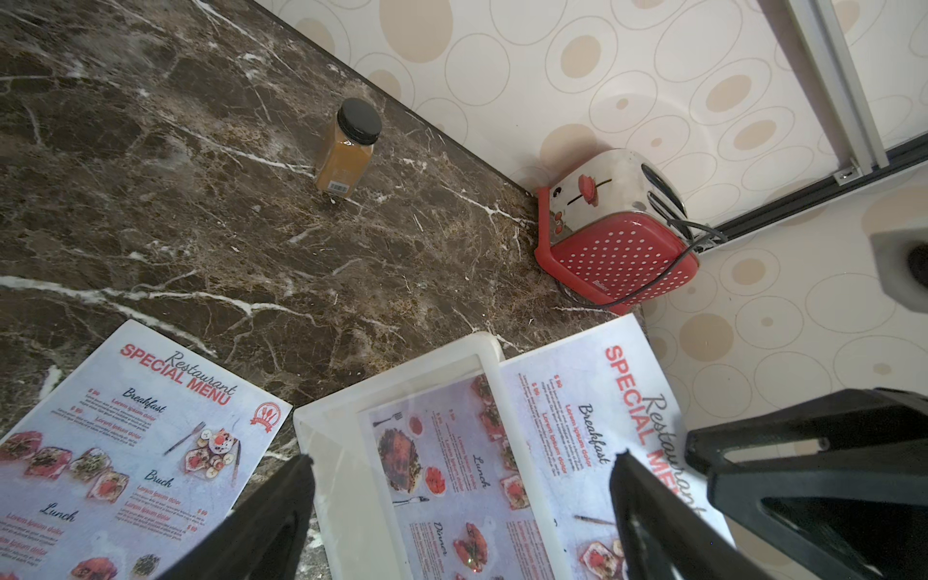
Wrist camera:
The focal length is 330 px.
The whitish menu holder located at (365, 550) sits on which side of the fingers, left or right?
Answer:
left
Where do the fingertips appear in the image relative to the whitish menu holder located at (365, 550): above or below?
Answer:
above
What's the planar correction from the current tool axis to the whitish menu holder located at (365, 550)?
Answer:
left by 2.8 inches / down by 7.4 inches
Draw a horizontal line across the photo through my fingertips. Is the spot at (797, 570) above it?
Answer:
no
